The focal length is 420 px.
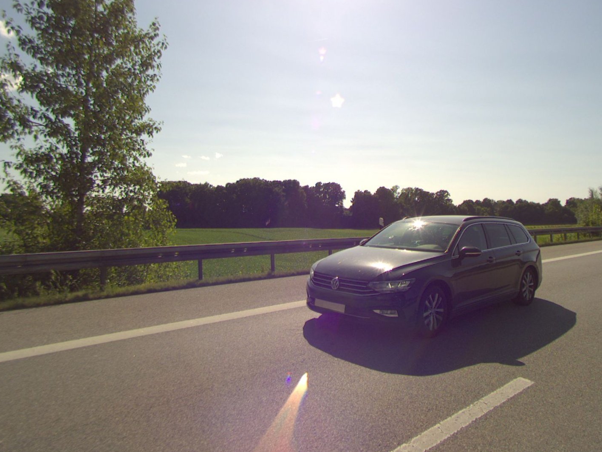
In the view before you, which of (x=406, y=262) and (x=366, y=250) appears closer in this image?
(x=406, y=262)

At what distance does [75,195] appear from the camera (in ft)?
36.4

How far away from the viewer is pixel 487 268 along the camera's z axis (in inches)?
230

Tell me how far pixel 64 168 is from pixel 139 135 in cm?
259

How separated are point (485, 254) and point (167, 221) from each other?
26.8 ft

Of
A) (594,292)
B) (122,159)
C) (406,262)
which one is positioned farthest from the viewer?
(122,159)

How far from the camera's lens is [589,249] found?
17104 millimetres

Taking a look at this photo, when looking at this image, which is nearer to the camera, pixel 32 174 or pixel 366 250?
pixel 366 250

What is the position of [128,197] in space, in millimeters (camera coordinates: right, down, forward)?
(-4887, -795, 11966)

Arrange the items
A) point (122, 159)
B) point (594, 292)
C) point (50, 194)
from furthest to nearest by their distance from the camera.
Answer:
1. point (122, 159)
2. point (50, 194)
3. point (594, 292)

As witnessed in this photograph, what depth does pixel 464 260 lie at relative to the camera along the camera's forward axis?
5515 mm

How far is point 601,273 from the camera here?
10.5 meters

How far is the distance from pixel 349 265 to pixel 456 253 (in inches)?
57.4

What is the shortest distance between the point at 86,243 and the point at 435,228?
28.6 ft

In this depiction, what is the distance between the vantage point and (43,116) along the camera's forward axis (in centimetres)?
1009

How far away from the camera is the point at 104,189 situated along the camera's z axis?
10765mm

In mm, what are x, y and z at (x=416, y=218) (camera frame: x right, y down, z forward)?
(1974, -121, 7183)

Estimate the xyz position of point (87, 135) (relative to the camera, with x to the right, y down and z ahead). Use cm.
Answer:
(-548, -224, 1082)

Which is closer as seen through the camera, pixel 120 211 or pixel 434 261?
pixel 434 261

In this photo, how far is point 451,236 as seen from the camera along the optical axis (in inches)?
320

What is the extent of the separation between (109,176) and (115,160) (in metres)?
0.46

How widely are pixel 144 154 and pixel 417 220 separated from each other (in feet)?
25.1

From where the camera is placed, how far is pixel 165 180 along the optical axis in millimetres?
12676
